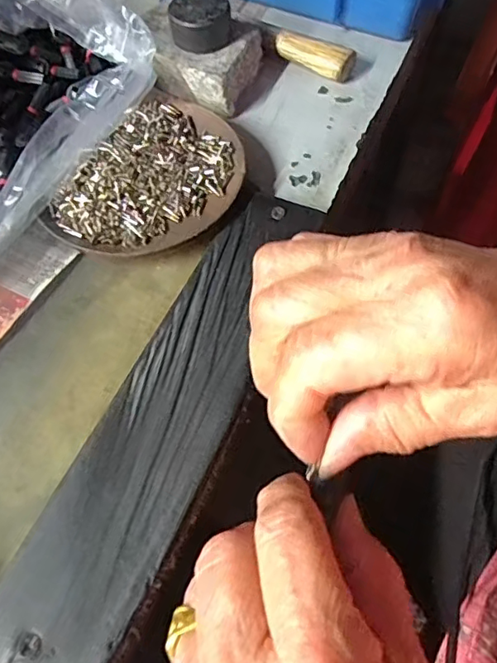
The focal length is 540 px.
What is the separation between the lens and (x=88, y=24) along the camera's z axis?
1.021 feet

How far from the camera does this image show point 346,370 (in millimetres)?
150

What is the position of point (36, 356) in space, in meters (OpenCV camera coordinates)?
(-0.098, 0.010, 0.258)

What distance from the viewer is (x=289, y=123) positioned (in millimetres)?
329

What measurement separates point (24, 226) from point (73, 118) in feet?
0.241

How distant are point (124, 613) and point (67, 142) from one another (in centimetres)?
23.0

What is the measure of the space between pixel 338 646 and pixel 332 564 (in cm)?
2.1

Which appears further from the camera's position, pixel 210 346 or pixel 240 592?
pixel 210 346

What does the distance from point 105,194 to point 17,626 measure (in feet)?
0.622

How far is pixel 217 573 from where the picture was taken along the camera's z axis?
16.0cm

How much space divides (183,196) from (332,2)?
0.653ft

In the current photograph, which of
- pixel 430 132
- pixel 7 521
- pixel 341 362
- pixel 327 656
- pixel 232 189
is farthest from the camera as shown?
pixel 430 132

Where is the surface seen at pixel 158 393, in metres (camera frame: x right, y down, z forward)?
(-0.039, 0.025, 0.240)

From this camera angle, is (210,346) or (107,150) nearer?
(210,346)

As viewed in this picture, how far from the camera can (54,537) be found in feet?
0.706

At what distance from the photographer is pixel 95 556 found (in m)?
0.214

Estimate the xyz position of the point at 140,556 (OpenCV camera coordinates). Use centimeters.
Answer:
(-4.0, 8.1, 21.3)

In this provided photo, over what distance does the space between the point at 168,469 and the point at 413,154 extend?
3.735 feet

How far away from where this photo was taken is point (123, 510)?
221 millimetres

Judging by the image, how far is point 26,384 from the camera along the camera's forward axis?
253 mm

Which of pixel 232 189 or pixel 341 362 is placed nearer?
pixel 341 362

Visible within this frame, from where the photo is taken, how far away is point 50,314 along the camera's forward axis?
0.879 ft

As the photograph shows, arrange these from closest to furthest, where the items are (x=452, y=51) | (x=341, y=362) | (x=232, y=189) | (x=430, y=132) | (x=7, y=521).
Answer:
(x=341, y=362)
(x=7, y=521)
(x=232, y=189)
(x=430, y=132)
(x=452, y=51)
